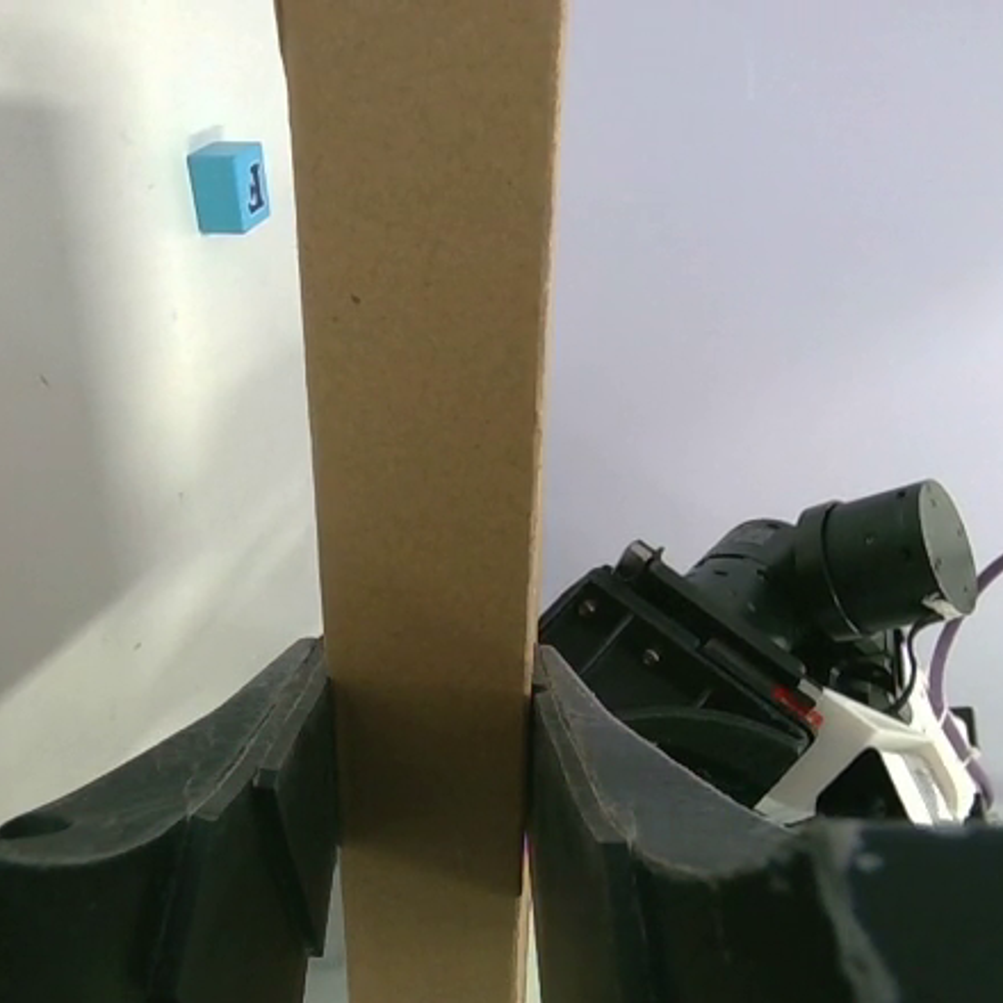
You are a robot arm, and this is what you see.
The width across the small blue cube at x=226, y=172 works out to 2.8 centimeters.
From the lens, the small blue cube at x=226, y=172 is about 33.8 centimeters away.
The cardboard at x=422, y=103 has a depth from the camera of 9.2 centimeters.
